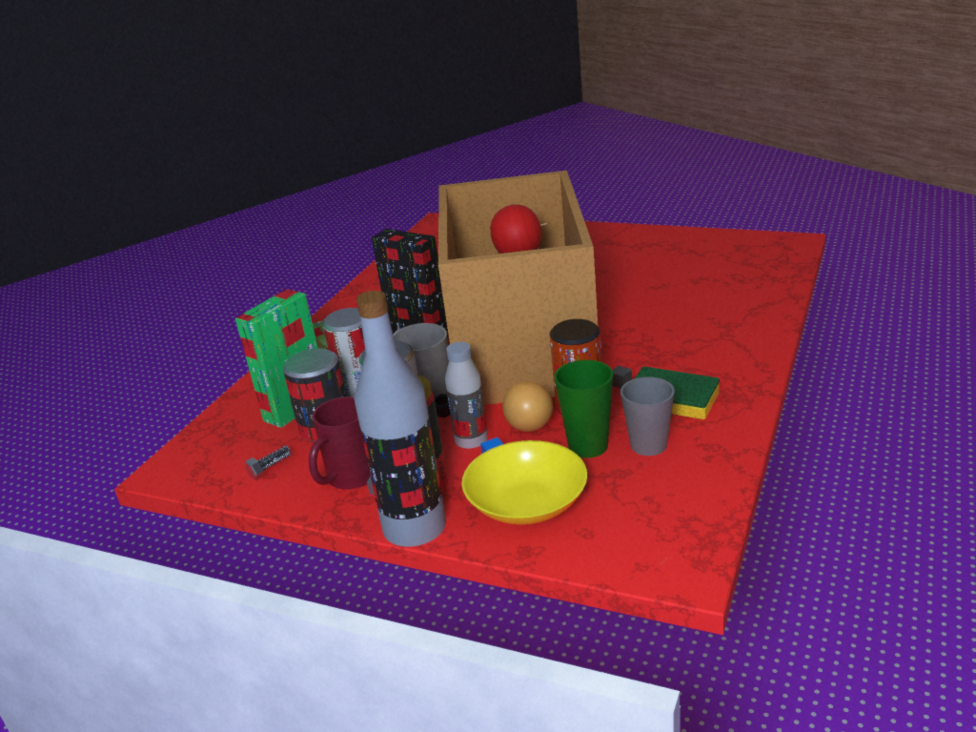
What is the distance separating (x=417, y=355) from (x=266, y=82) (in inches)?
123.59

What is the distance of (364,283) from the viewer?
5.638 feet

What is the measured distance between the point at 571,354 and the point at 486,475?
19.4 cm

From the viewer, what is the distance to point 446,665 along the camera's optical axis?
740 millimetres

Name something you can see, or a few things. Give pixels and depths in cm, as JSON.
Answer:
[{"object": "ball", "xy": [527, 406], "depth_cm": 121.5}]

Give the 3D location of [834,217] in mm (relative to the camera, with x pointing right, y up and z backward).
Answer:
(1264, 541, -3453)

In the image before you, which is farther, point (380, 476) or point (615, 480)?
point (615, 480)

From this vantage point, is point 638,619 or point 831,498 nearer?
point 638,619

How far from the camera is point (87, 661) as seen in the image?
97.3 cm

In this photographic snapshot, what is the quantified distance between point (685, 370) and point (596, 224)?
57.1 centimetres

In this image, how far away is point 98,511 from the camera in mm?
2395

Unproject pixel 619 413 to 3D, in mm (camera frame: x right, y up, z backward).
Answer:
(176, -63, -1271)

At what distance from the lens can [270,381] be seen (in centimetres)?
129.2

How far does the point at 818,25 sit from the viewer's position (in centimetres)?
376.1

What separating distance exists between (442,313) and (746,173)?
9.155 feet

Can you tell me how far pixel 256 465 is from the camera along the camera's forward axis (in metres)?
1.220

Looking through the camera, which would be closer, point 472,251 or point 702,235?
point 472,251

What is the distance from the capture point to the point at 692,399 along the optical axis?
4.055 feet
